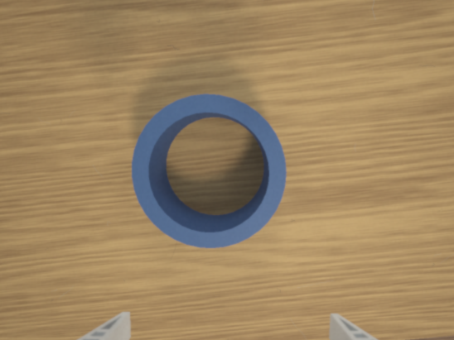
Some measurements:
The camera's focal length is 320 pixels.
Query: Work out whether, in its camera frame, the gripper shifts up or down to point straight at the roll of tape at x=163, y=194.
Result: Up.
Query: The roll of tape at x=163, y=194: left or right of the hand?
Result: Left.
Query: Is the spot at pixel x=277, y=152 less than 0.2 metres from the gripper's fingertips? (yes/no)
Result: Yes.
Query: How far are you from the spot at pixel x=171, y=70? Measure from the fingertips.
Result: 0.192 metres.
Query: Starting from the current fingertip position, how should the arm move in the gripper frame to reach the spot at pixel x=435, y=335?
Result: Right by 0.173 metres, down by 0.094 metres, forward by 0.148 metres.
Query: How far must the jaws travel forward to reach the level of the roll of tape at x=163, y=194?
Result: 0.119 metres.
